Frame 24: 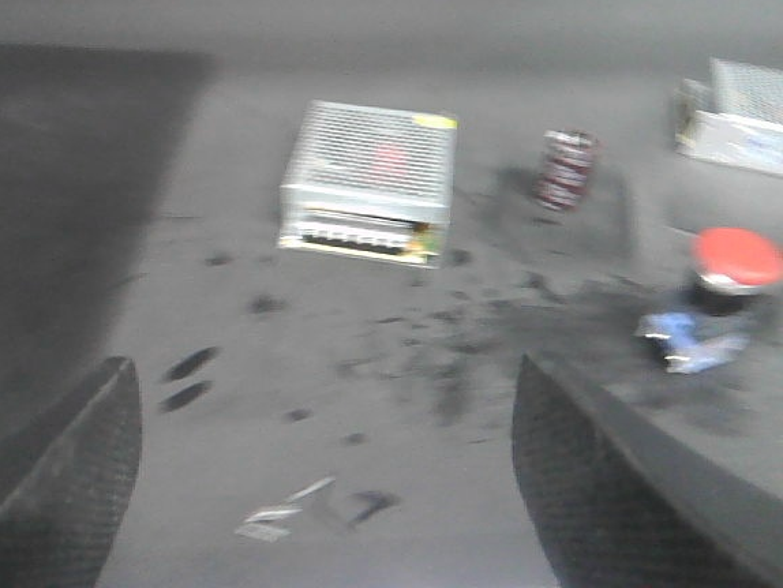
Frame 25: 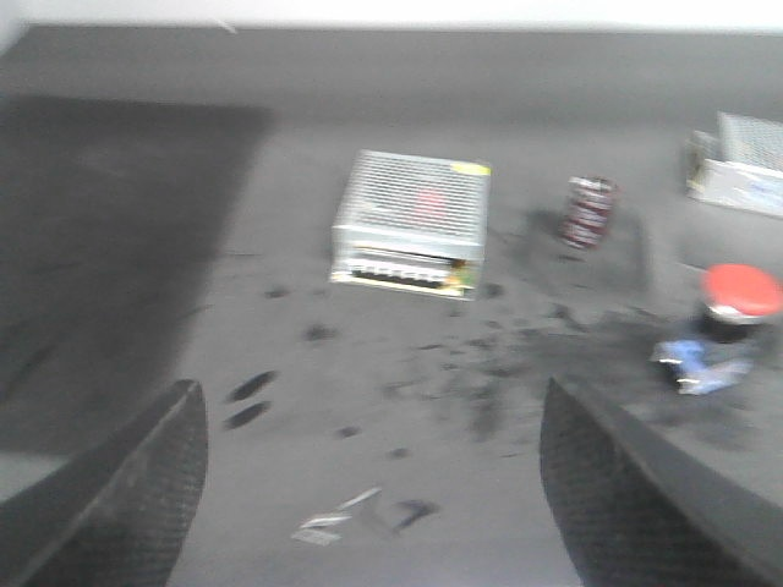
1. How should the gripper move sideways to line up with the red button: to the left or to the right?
right
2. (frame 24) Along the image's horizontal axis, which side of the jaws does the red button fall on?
right
